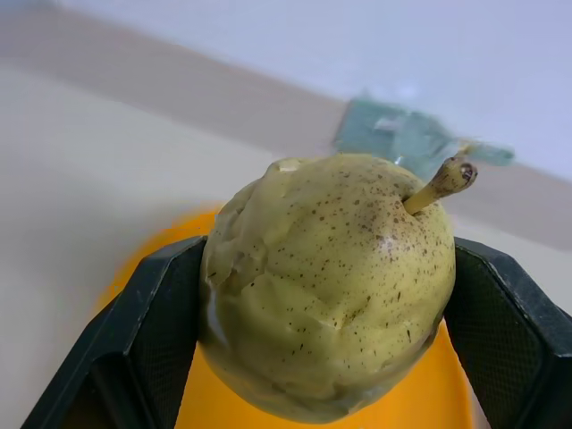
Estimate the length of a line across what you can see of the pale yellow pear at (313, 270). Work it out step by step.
Actual size ≈ 5.6 cm
Endpoints: (205, 247), (448, 299)
Size in pixels = √((448 - 205)² + (299 - 247)²) = 249 px
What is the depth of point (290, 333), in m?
0.065
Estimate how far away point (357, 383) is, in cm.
6.7
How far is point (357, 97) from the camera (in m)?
0.487
